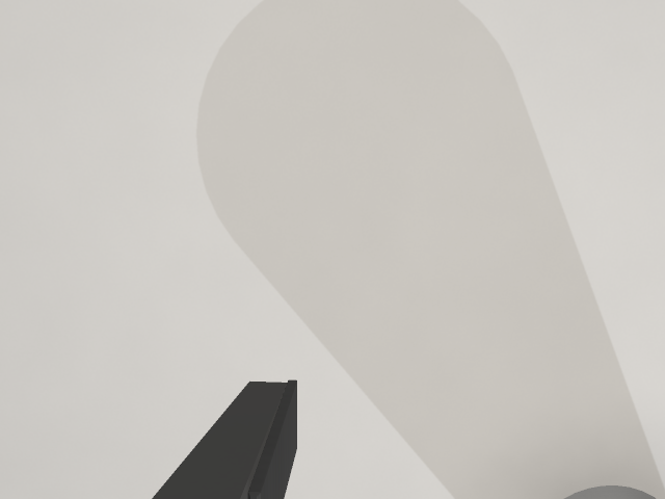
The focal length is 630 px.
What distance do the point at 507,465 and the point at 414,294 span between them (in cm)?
7.2

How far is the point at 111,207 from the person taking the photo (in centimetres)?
20.4

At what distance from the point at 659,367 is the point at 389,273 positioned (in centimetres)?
9.9

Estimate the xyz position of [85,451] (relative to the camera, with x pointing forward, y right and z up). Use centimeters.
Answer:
(22.5, -8.5, -7.0)

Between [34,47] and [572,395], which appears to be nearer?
[34,47]

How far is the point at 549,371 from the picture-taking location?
0.696 feet

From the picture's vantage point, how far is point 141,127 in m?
0.198

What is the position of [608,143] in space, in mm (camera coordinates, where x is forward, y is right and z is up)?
(194, 87, 33)

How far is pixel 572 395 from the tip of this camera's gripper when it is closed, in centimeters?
10.9

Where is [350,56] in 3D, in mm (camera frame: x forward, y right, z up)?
(191, 6, 58)

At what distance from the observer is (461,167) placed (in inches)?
7.76

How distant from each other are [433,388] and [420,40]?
11.4 centimetres

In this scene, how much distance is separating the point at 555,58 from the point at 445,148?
4.2 centimetres

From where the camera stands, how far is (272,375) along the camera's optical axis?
21.6 cm

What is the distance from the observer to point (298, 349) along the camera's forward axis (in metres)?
0.213

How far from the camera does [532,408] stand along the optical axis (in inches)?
8.48

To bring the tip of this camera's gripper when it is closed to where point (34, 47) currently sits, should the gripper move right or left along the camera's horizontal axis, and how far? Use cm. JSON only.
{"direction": "left", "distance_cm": 12.3}

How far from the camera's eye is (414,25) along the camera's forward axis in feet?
0.616

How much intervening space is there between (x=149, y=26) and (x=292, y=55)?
0.141 ft

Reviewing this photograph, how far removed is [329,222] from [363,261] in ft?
0.055

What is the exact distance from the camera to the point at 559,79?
0.623ft
